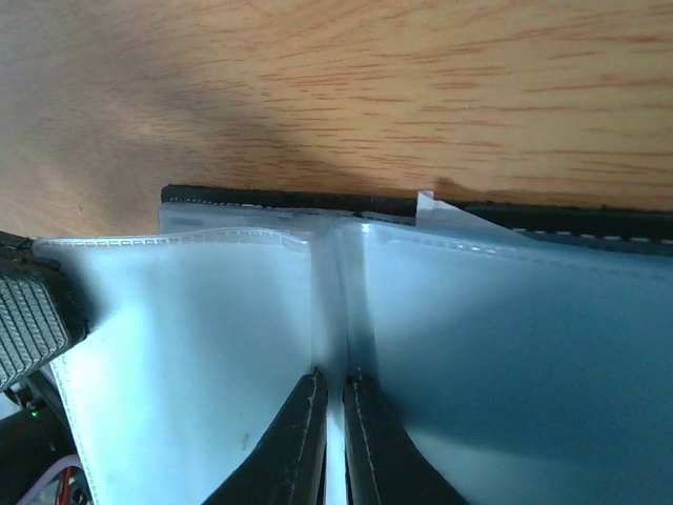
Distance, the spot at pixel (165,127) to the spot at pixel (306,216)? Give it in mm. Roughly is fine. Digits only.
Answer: 63
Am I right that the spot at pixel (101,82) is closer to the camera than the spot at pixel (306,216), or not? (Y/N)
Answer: N
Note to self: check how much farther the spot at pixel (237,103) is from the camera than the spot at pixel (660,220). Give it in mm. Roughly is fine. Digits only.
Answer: 48
